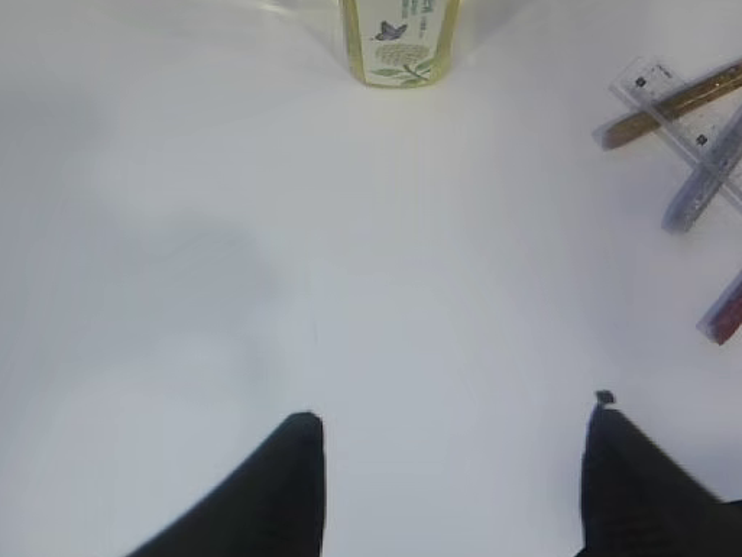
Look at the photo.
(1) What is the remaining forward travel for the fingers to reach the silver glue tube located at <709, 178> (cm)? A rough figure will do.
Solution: 32 cm
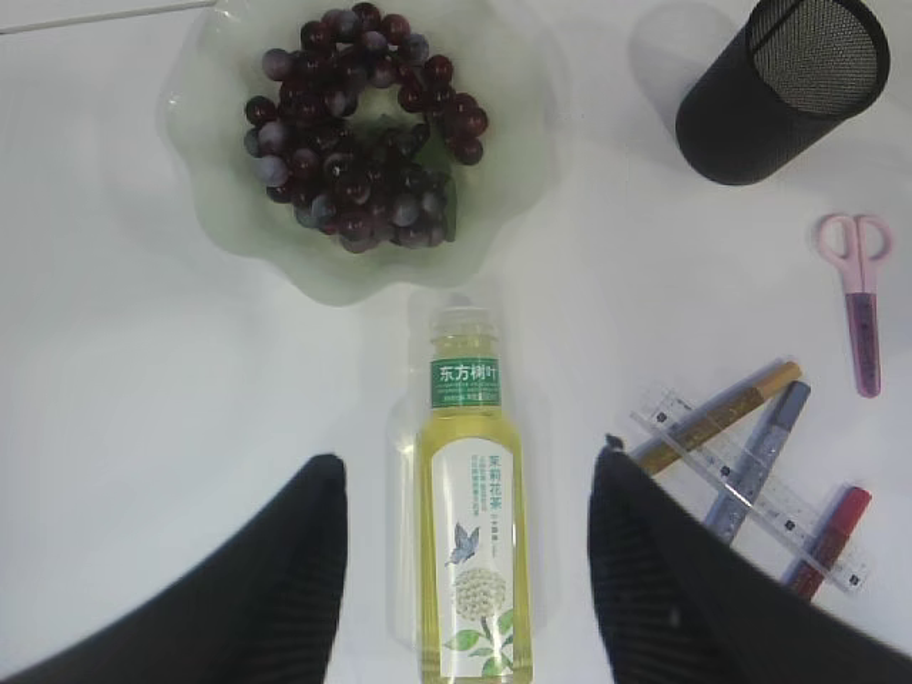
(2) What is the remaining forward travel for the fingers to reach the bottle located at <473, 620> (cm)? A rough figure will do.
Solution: 18 cm
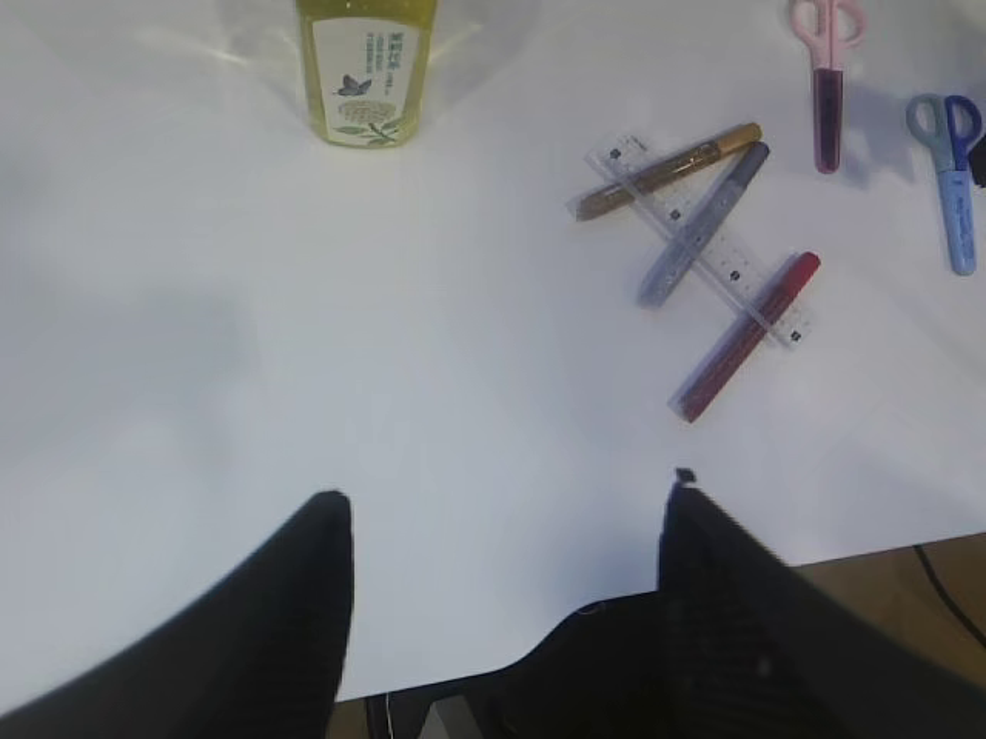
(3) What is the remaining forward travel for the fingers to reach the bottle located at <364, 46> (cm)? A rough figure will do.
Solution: 24 cm
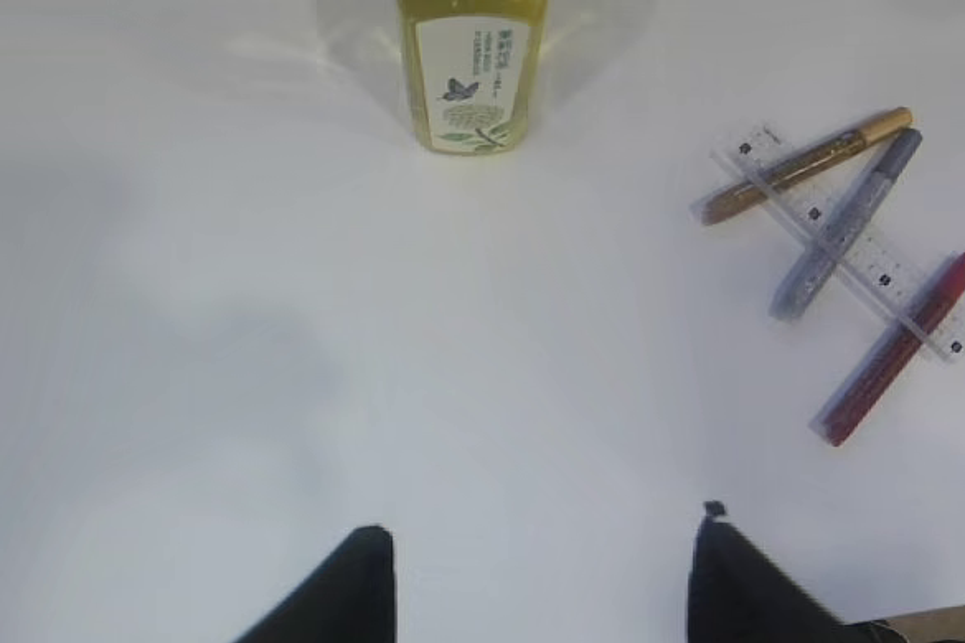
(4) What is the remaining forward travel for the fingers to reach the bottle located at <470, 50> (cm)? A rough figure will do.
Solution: 25 cm
